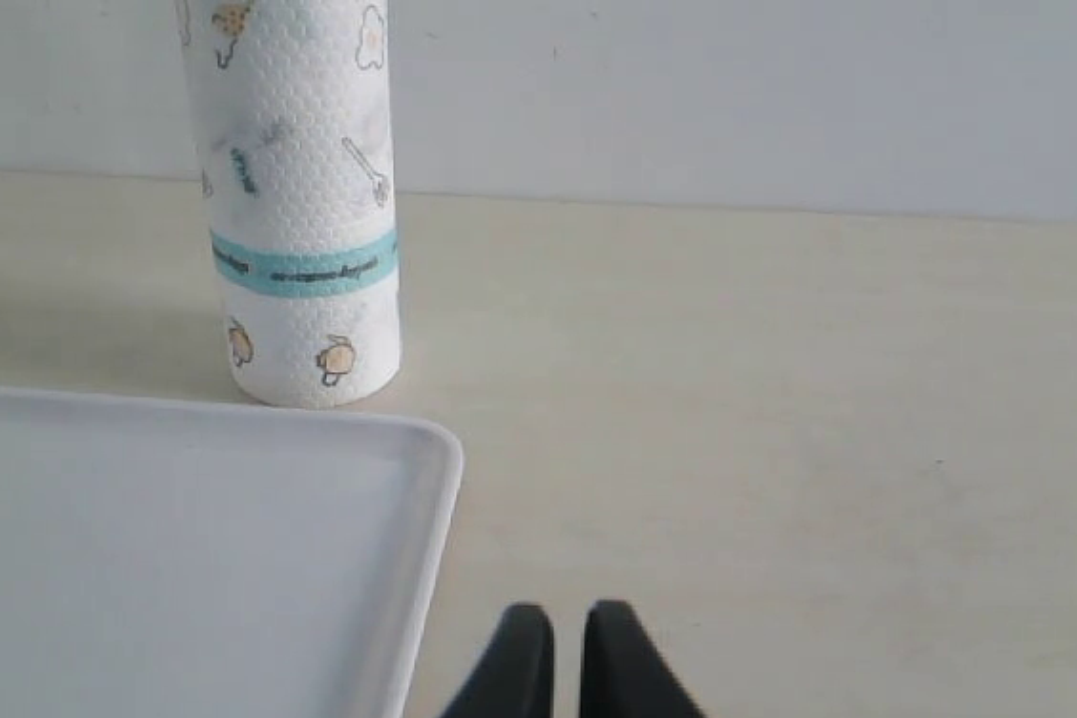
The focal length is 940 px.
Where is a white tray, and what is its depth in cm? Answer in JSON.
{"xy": [205, 577], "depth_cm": 35.5}
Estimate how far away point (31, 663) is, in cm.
31.9
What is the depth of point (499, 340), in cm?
51.0
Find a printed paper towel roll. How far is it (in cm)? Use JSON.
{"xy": [285, 75], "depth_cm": 36.3}
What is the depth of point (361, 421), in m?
0.432
